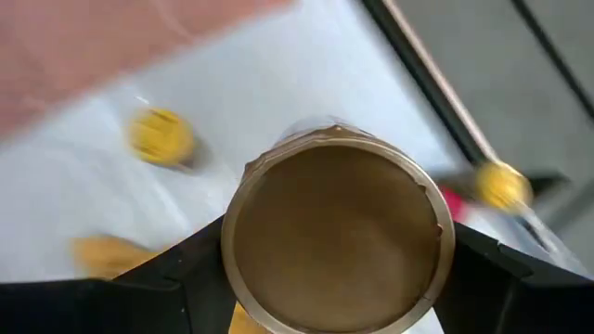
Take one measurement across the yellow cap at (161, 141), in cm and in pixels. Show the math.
Actual size ~ 5.0 cm
Endpoints: (161, 109), (161, 164)
Size in the image = 164 - 109 = 55 px
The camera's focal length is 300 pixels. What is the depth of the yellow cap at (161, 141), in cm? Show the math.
Distance = focal length * actual size / size in the image = 300 * 5.0 / 55 = 27.3 cm
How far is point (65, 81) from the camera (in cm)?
35.4
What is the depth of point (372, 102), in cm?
41.8
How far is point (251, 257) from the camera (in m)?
0.08
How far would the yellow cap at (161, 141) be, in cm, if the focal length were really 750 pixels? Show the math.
Distance = focal length * actual size / size in the image = 750 * 5.0 / 55 = 68.2 cm
